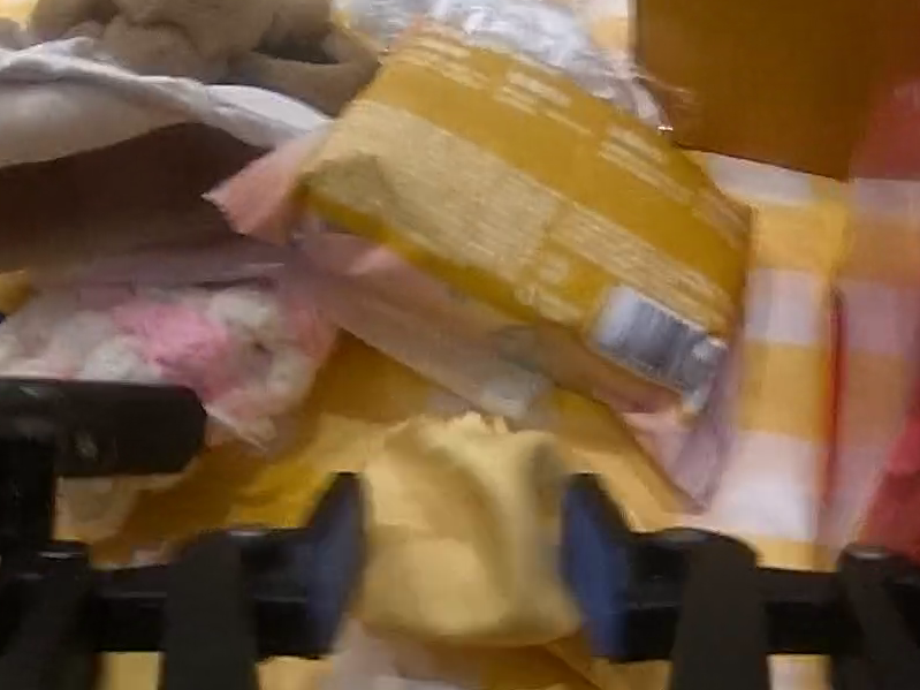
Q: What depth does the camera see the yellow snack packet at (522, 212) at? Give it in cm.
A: 18.2 cm.
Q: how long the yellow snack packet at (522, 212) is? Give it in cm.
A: 10.0 cm.
